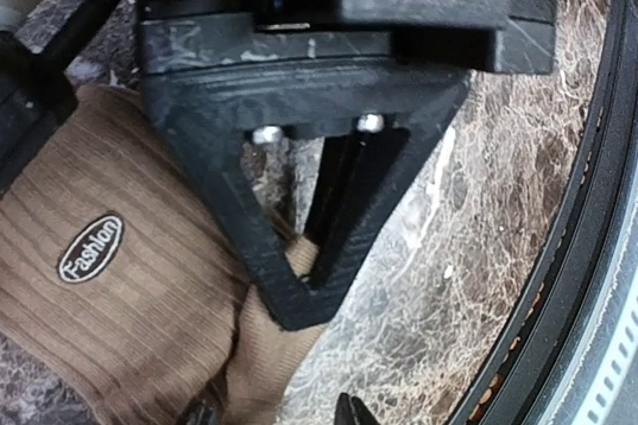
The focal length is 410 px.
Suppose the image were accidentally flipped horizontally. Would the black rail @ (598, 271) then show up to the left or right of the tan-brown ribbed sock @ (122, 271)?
left
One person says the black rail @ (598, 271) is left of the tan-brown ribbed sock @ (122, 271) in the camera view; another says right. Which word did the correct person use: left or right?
right
